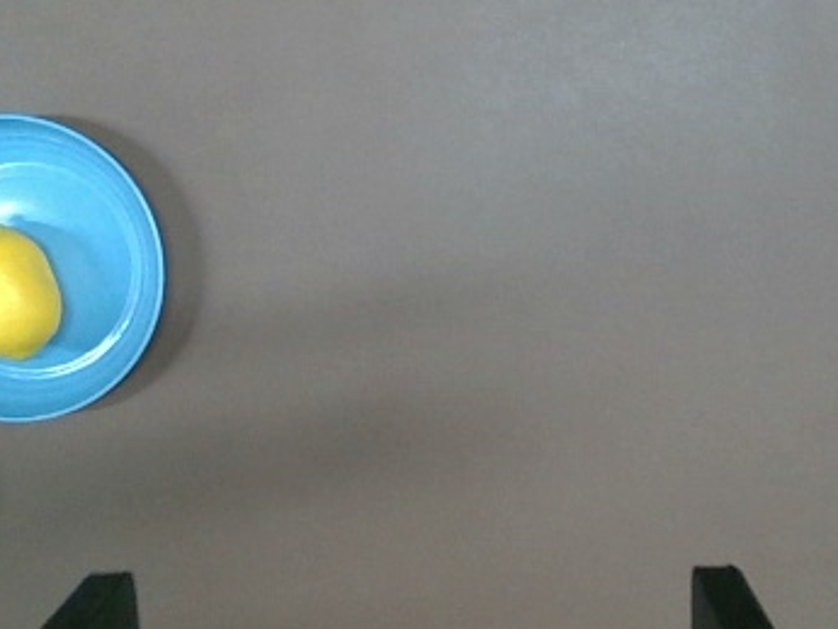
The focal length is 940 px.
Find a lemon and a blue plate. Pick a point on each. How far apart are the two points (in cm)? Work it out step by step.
Lemon: pixel (1, 285), depth: about 56.2 cm
Blue plate: pixel (27, 173), depth: about 60.8 cm
Difference across the image: about 7.1 cm
Depth difference = 60.8 - 56.2 = 4.6 cm
Total distance = sqrt(difference across the image^2 + depth difference^2) = sqrt(7.1^2 + 4.6^2) = 8.5 cm
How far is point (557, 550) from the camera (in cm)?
63.7
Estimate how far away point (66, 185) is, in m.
0.608
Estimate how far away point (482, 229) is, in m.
0.619
